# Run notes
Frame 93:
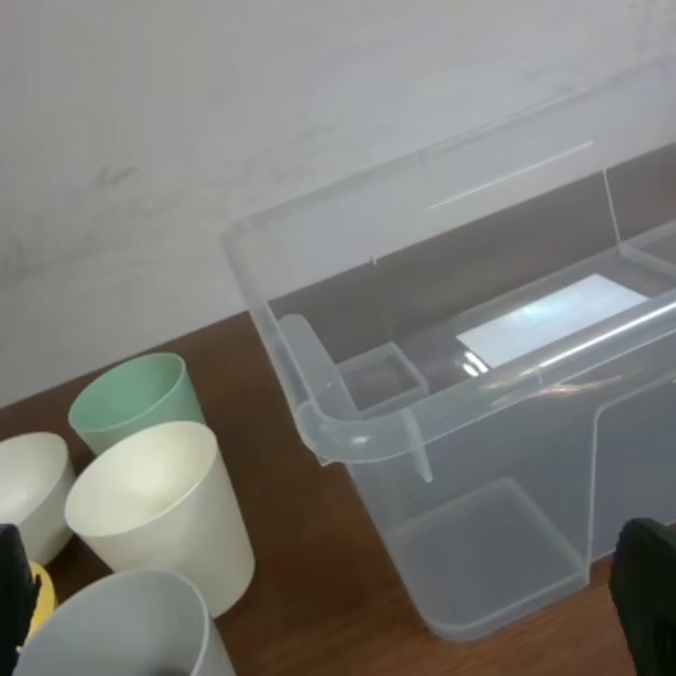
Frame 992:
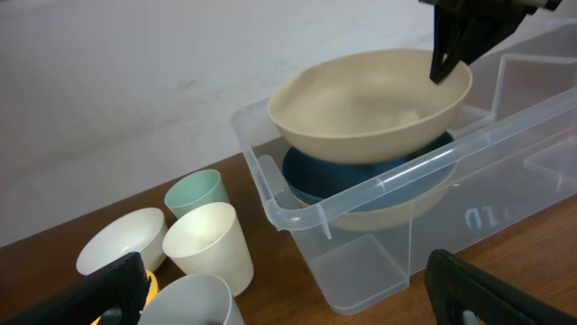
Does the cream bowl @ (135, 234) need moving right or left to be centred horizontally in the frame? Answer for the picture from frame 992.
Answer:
right
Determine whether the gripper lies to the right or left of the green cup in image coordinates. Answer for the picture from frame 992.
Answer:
right
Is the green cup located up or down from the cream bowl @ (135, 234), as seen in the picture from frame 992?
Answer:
up
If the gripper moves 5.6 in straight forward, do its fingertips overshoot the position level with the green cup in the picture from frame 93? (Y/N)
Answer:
N
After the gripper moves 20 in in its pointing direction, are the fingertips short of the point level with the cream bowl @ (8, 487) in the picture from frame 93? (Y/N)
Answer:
N
